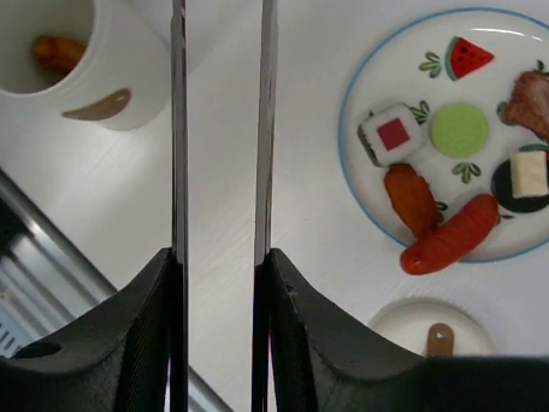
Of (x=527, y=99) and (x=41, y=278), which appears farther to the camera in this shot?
(x=41, y=278)

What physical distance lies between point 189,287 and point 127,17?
0.947ft

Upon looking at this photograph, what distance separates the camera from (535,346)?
406 millimetres

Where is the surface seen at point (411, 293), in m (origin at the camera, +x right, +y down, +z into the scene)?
(0.115, 0.074, 0.416)

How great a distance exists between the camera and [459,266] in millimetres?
411

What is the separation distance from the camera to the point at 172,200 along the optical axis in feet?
1.42

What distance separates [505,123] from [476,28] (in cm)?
8.2

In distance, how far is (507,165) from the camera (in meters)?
0.39

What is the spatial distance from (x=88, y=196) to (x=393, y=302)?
299 millimetres

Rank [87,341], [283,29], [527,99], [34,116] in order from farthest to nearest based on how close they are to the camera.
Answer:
[34,116]
[283,29]
[527,99]
[87,341]

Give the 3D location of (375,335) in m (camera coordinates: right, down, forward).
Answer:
(0.017, 0.022, 0.085)

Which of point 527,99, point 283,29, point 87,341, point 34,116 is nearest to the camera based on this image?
point 87,341

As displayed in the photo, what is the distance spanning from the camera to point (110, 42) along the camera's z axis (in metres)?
0.31

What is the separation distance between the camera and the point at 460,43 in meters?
0.40

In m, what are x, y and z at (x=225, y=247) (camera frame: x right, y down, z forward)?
(-0.046, 0.038, 0.434)

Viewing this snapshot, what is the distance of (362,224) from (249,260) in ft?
0.34

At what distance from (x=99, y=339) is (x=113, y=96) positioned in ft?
1.01

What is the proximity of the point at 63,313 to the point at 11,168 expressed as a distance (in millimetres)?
157

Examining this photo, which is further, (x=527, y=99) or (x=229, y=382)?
(x=229, y=382)

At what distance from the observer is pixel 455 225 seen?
1.233 ft

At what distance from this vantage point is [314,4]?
0.42m

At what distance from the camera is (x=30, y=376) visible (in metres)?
0.03

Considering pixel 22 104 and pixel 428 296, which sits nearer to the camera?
pixel 428 296
